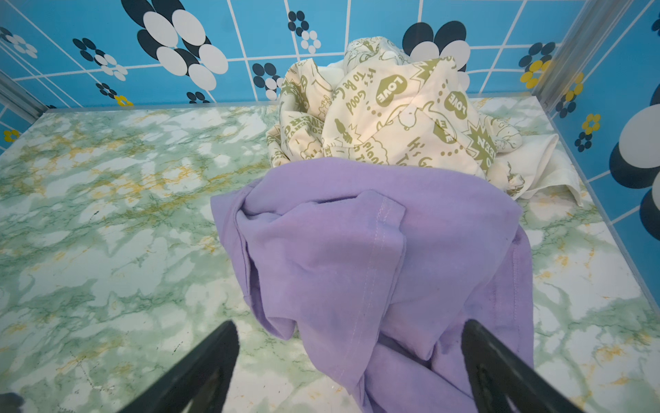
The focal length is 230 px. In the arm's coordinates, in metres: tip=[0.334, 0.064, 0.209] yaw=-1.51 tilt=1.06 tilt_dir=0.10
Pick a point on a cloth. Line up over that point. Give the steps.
Cloth: pixel (372, 254)
Going straight down, the gripper lands at: (354, 349)
Offset right in the image ≈ 0.017 m
Offset up in the image ≈ 0.056 m
Image right, in the arm's axes = (cos(yaw), sin(yaw)) = (cos(-1.51), sin(-1.51)) = (0.061, -0.998)
Image up, in the arm's axes = (-sin(yaw), cos(yaw)) = (0.998, 0.061)
Move = offset right × image right + offset up × image up = 0.017 × (0.061, -0.998) + 0.056 × (0.998, 0.061) = (0.057, -0.014) m
Goal = tip + move = (0.334, 0.064) + (0.057, -0.014) = (0.391, 0.050) m
Distance to move = √(0.057² + (-0.014)²) = 0.059 m
Lined up before moving (within 0.02 m)? 0.059 ≥ 0.02, so no
